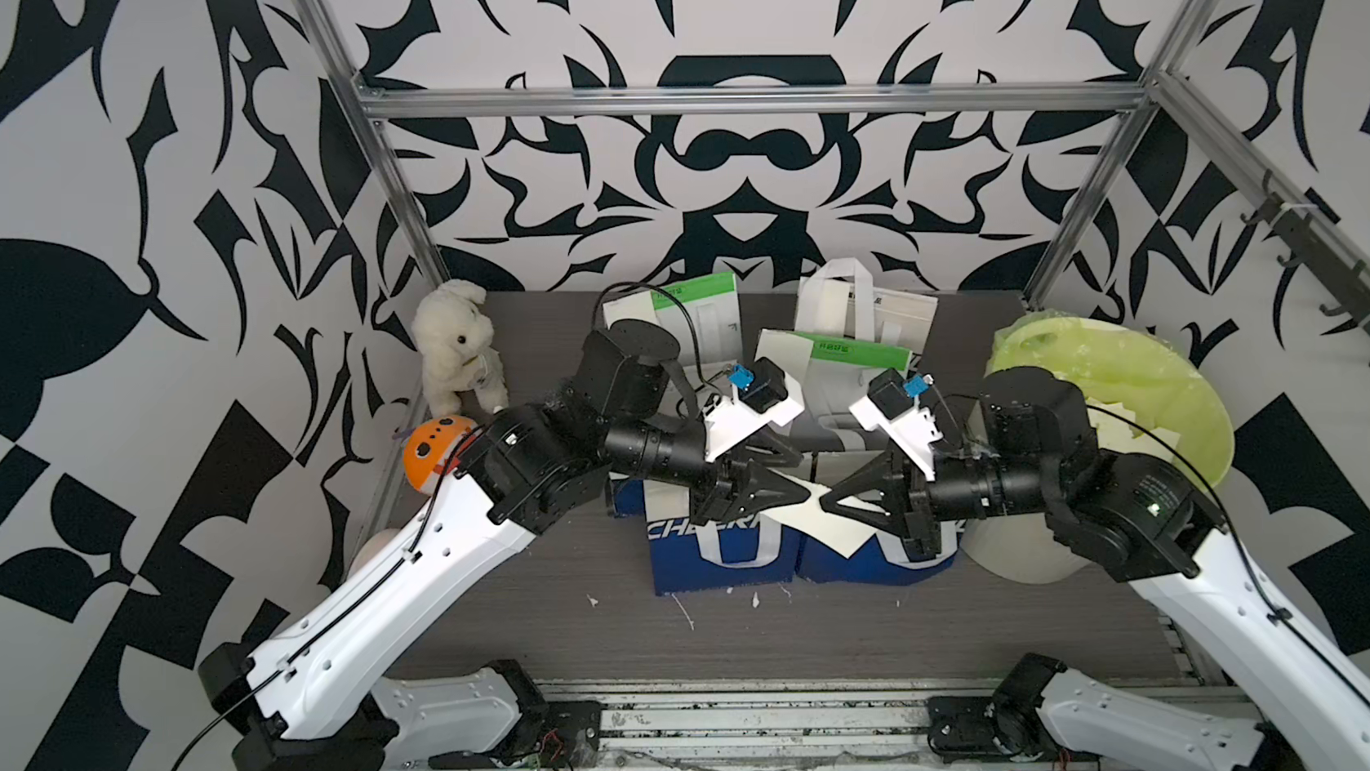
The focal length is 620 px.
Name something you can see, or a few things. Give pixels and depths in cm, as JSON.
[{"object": "aluminium frame", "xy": [1134, 95], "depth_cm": 95.9}, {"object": "white plush rabbit toy", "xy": [455, 334], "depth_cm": 92.9}, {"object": "white blue back right bag", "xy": [837, 297], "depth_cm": 89.4}]
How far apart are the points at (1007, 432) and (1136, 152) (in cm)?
81.8
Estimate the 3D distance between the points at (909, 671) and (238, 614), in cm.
76.5
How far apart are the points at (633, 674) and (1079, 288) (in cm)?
101.1
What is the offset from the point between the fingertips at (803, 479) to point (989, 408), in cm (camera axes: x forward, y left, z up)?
-9.0, -13.0, 7.1
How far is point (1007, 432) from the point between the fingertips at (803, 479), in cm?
17.8
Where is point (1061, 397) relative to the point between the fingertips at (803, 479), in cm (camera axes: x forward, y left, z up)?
-12.0, -16.8, 8.2
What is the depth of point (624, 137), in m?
1.03
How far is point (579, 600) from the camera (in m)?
0.86
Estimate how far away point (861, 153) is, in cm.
106.1
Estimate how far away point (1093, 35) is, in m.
0.91
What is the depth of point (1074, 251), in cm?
117.6
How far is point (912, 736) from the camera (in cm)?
76.6
